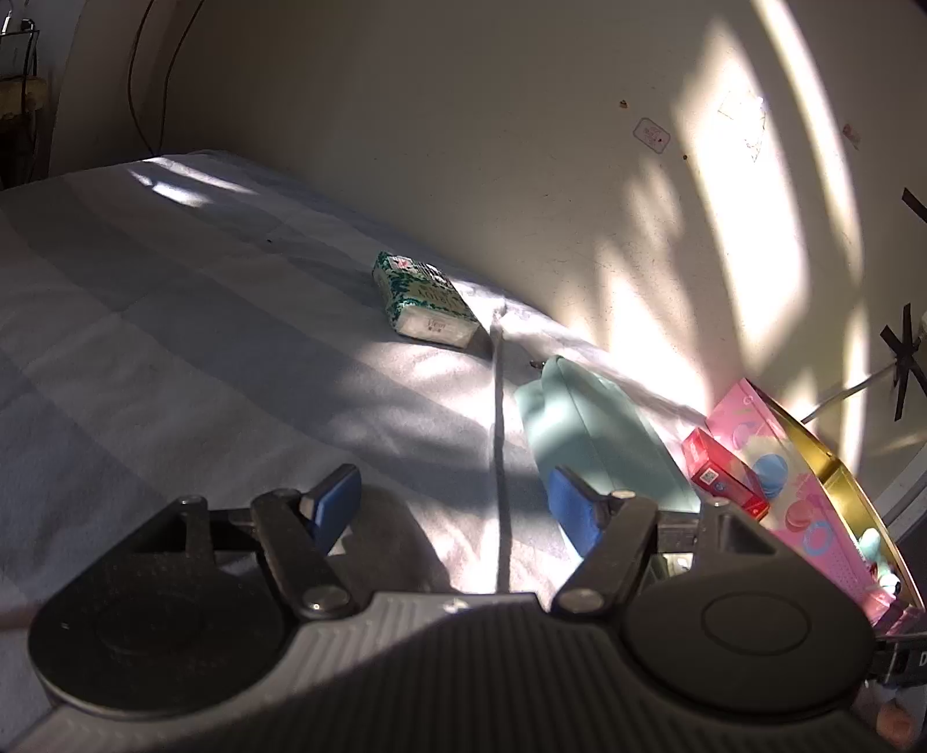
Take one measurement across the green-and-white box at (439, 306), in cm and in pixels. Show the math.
Real size ~ 6.9 cm
Endpoints: (379, 287), (476, 319)
Apparent size = sqrt((476 - 379)**2 + (319 - 287)**2) = 102 px
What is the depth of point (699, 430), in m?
0.335
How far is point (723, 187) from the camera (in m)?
0.347
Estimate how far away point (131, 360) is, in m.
0.152
